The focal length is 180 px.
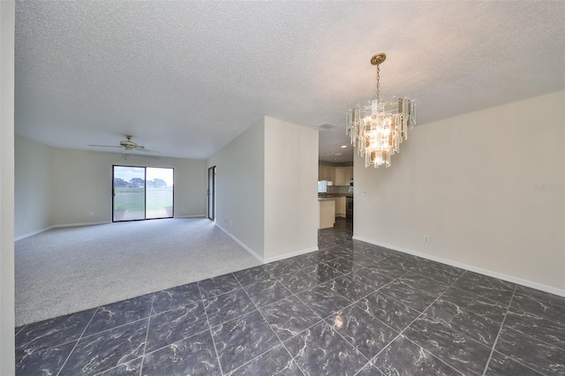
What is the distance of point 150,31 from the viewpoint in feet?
4.66

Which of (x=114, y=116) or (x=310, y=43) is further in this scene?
(x=114, y=116)

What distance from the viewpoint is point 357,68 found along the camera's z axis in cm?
182

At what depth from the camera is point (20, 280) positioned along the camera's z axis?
96.7 inches

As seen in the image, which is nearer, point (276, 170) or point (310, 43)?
point (310, 43)

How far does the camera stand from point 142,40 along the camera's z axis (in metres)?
1.51

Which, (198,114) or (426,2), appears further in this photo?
(198,114)

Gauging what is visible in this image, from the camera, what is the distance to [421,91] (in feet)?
7.39

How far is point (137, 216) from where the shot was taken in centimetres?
691

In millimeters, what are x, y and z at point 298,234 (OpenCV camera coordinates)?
(317, 899, 3537)

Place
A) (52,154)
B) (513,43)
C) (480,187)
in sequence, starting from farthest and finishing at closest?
(52,154) → (480,187) → (513,43)

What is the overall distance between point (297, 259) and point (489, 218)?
2962mm

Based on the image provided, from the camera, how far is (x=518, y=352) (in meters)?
1.43

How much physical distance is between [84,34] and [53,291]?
9.37 feet

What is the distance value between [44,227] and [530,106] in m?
10.6

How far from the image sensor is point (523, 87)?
2.14 metres

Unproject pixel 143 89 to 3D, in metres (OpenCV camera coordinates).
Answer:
(-1.73, -1.23, 2.27)

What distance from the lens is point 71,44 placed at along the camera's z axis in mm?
1559

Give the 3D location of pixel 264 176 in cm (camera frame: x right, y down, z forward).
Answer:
(-31, -19, 311)

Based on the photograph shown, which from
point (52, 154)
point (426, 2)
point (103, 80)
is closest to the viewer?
point (426, 2)

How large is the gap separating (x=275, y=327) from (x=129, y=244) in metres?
4.12

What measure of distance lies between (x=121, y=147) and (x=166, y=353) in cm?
624

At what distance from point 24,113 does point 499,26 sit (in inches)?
239
